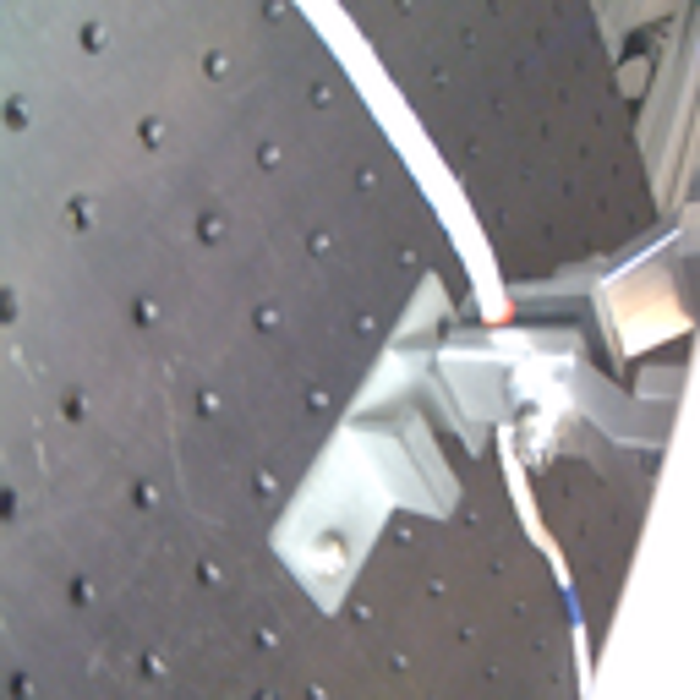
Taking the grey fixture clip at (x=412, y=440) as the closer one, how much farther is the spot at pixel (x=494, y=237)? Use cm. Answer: 6.4
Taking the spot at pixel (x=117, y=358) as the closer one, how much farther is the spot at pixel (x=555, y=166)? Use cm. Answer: 11.3
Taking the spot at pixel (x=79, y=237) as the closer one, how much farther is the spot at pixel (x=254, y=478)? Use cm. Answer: 3.0
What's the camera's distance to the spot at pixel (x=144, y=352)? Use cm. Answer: 14.1
